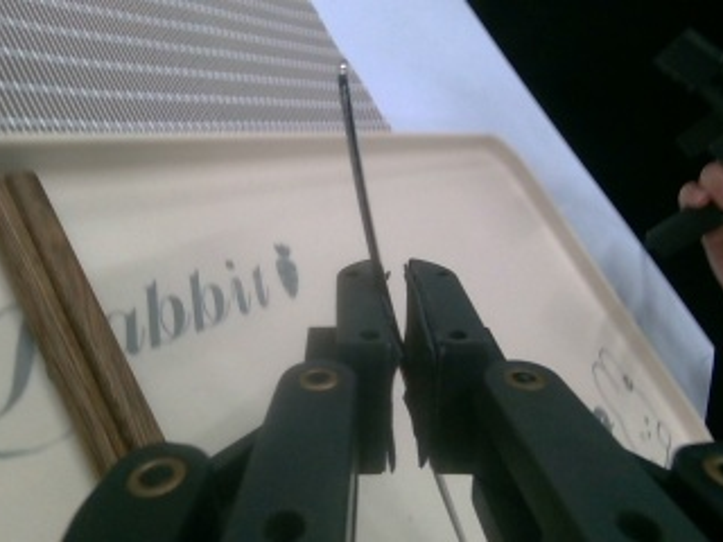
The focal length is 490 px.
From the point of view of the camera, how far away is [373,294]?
0.094 m

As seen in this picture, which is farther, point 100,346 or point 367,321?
point 100,346

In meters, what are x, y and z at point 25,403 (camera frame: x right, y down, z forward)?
(-0.068, 0.027, 0.097)

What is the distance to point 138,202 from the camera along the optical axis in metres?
0.139

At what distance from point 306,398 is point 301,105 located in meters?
0.188

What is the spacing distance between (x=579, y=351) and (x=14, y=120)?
28.6cm

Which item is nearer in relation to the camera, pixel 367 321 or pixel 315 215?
pixel 367 321

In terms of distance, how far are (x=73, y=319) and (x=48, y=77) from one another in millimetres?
83

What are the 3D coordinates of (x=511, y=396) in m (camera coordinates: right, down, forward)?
(0.020, 0.017, 0.067)

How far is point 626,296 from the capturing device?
1.344 ft

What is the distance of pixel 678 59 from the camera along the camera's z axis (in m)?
0.321

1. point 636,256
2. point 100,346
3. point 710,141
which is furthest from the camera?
point 636,256

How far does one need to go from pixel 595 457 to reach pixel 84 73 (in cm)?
17.3

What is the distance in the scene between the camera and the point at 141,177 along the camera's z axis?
5.64 inches

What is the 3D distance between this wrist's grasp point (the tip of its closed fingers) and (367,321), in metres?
0.030

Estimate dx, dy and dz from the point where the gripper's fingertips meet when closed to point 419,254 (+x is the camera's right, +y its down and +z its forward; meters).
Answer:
(0.020, -0.015, 0.112)

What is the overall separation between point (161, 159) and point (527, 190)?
0.276 meters

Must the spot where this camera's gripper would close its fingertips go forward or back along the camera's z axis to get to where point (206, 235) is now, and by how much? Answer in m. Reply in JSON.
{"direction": "forward", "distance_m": 0.035}

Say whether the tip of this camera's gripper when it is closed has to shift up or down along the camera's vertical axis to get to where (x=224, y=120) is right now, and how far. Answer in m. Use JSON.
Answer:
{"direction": "up", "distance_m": 0.065}

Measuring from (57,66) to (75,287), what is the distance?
0.081 meters

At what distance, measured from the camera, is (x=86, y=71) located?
0.154 meters

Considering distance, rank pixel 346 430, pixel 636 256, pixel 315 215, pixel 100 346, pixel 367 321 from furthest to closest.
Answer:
1. pixel 636 256
2. pixel 315 215
3. pixel 100 346
4. pixel 367 321
5. pixel 346 430

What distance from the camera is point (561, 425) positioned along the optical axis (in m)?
0.061

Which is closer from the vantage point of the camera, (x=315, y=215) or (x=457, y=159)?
(x=315, y=215)

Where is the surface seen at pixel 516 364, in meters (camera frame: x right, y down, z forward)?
(0.023, 0.014, 0.075)

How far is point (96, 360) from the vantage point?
0.107m

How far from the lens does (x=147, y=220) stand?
0.453 ft
